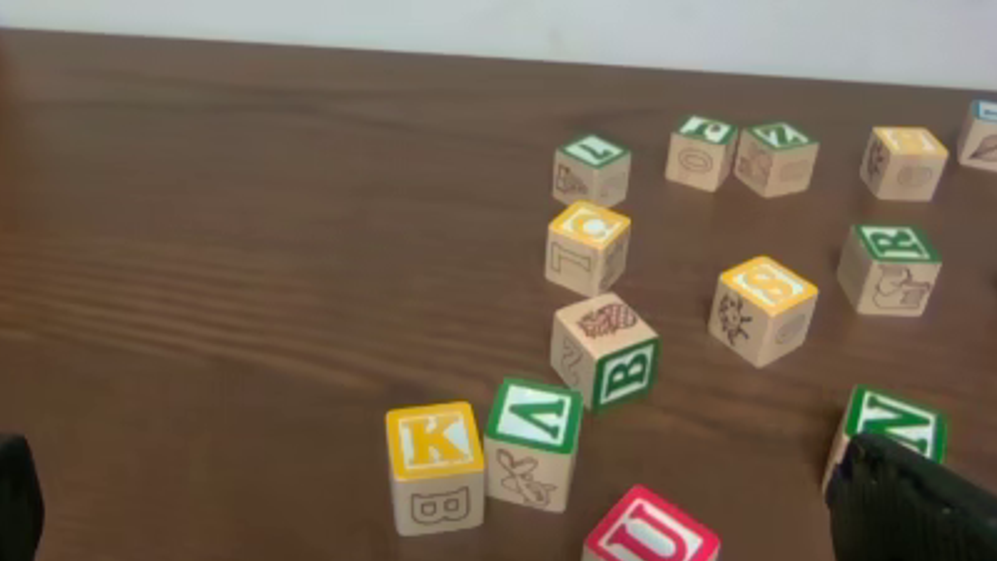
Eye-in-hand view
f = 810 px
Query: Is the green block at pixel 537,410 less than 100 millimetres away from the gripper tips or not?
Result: No
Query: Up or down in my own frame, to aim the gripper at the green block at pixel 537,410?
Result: Down
